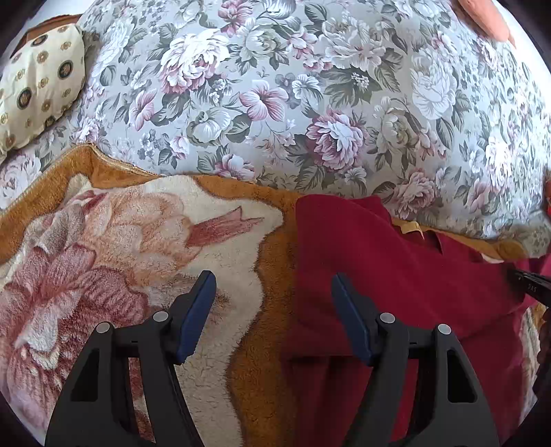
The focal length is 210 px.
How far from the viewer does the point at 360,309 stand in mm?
81

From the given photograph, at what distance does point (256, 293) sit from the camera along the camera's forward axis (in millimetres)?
174

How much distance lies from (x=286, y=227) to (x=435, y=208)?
262mm

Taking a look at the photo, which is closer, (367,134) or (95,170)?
(367,134)

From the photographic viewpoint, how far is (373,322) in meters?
0.073

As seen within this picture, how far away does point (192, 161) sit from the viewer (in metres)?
0.295

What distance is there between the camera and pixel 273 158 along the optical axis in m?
0.279

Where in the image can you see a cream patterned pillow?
[38,89]

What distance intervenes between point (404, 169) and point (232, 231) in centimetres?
25.6

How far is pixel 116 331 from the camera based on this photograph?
2.47 inches

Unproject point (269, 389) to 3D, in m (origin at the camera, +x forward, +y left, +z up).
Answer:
(0.115, 0.002, -0.114)

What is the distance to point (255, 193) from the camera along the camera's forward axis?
27.8 cm

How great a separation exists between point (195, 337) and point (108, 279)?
0.134 m

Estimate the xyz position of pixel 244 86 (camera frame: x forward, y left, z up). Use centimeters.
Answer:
(24.5, 3.9, 19.0)

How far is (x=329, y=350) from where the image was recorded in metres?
0.119

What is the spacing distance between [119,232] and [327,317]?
0.225 m

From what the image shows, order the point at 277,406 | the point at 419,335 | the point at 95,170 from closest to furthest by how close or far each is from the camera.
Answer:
the point at 419,335 < the point at 277,406 < the point at 95,170

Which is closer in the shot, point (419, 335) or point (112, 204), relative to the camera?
point (419, 335)

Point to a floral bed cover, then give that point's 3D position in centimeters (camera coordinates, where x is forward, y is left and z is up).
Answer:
[310,103], at (24.5, -4.9, 16.2)
